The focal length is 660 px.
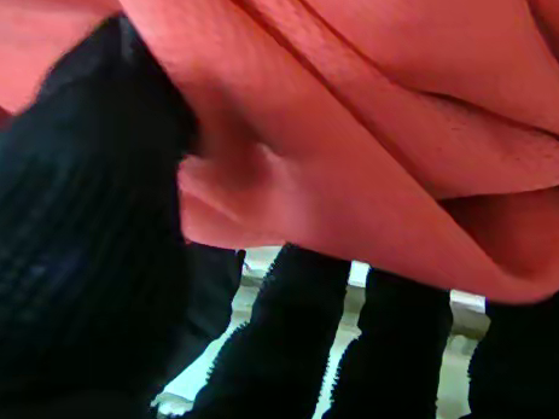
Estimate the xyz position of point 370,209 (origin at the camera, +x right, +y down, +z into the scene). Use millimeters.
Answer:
(14, 0, 98)

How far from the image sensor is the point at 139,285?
0.064 m

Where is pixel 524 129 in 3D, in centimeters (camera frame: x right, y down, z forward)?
(3.4, -1.1, 9.1)

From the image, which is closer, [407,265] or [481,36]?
[481,36]

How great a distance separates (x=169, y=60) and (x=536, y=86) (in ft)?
0.154

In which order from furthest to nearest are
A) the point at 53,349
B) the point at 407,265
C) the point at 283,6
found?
the point at 407,265 > the point at 283,6 > the point at 53,349

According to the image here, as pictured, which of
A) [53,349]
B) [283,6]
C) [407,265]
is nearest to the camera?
[53,349]

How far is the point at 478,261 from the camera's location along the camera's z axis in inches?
4.08

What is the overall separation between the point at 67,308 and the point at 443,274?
0.217 ft

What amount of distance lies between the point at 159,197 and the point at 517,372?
77 millimetres

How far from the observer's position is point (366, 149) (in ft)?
0.296

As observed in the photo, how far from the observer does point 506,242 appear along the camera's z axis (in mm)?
106

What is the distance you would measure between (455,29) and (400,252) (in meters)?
0.040

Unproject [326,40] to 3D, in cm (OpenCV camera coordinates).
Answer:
(0.6, -2.1, 8.1)

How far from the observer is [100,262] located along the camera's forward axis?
0.062m

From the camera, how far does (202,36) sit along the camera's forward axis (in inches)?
3.02

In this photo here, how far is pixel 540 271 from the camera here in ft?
0.349

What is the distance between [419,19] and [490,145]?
0.025 m

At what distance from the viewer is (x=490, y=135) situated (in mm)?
91

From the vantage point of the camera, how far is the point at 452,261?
104 mm

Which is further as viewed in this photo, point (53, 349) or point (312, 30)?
point (312, 30)

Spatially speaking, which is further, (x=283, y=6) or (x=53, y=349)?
(x=283, y=6)
